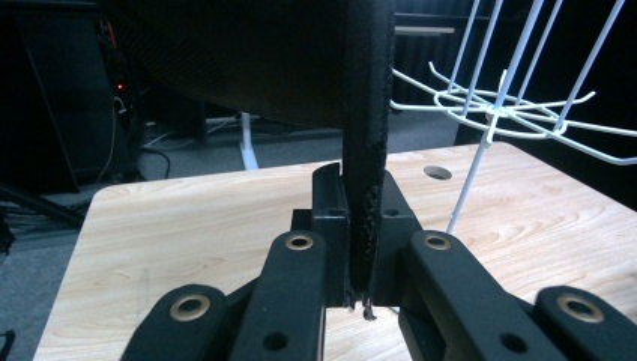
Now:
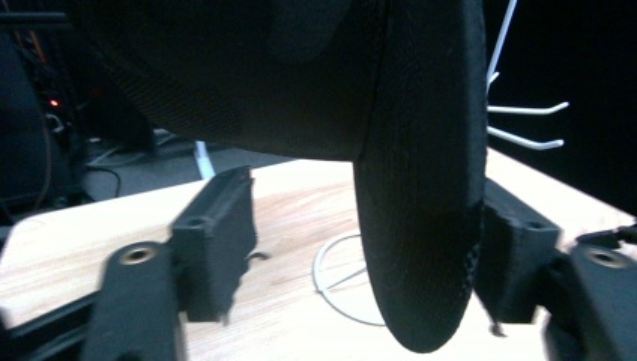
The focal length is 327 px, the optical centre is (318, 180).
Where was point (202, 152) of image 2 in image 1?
[247, 144]
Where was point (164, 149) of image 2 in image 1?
[213, 138]
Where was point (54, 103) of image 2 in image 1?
[120, 86]
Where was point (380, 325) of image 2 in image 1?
hidden
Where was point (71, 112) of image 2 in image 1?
[134, 96]
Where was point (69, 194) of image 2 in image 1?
[125, 172]
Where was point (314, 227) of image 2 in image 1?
hidden
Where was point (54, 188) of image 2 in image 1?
[113, 165]
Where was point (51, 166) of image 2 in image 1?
[113, 144]
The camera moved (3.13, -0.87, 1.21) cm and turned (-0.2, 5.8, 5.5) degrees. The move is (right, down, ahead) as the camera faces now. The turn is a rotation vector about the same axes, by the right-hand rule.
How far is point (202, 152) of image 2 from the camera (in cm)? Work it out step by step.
Same point in image 1: (247, 144)
Lens distortion: small
With the camera's turn undone = (247, 144) rotated by (0.2, -5.8, -5.5) degrees = (208, 151)
Disparity in x = 208 - 202 = 6 px, too small to triangulate
Estimated depth ≈ 169.0 cm
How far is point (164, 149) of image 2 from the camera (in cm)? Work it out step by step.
Same point in image 1: (213, 138)
Lens distortion: small
With the camera's turn undone = (213, 138) rotated by (0.2, -5.8, -5.5) degrees = (171, 147)
Disparity in x = 171 - 164 = 7 px, too small to triangulate
Estimated depth ≈ 187.5 cm
